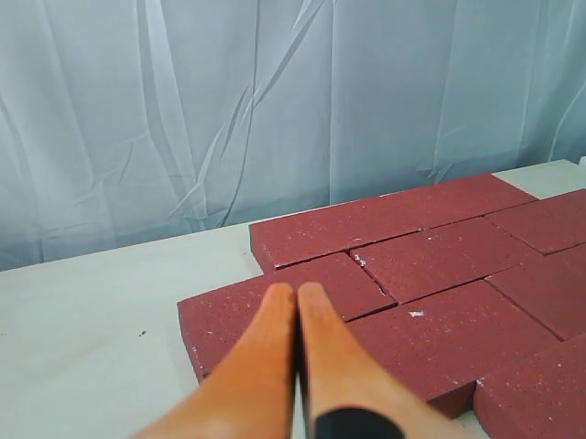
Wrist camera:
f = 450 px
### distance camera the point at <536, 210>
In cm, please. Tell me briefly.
It's 74.3 cm away.

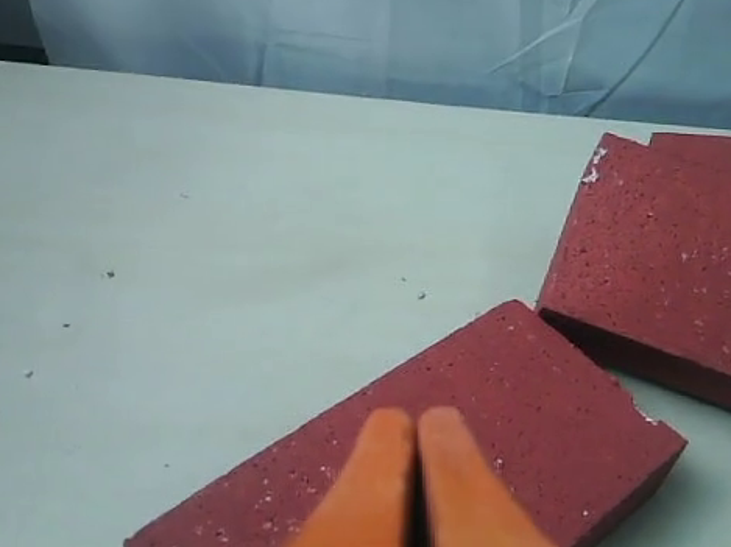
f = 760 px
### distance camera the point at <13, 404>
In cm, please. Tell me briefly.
It's 42.9 cm away.

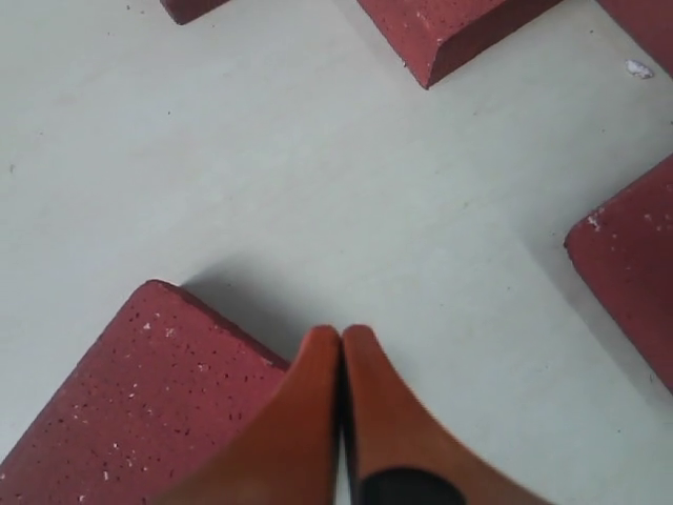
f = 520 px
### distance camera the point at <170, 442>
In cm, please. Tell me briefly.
It's 23.8 cm away.

